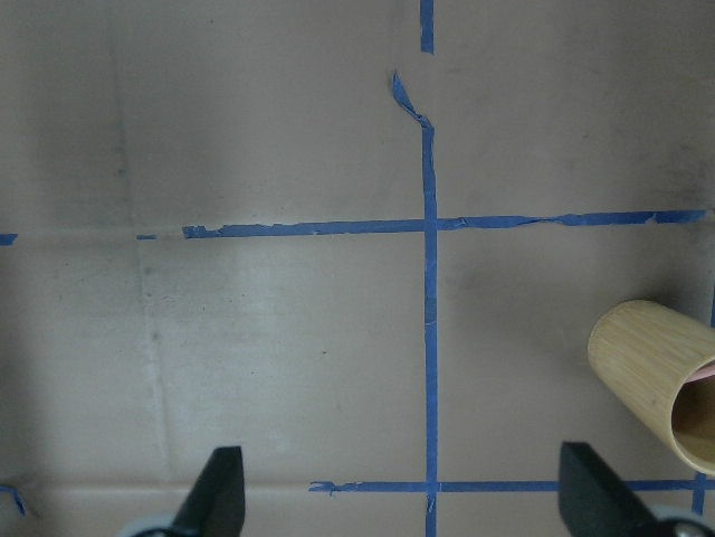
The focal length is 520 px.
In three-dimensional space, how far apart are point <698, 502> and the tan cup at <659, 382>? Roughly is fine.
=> 9 inches
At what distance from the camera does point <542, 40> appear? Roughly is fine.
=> 16 inches
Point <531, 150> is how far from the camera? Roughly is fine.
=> 16 inches
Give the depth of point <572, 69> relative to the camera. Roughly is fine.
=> 16 inches
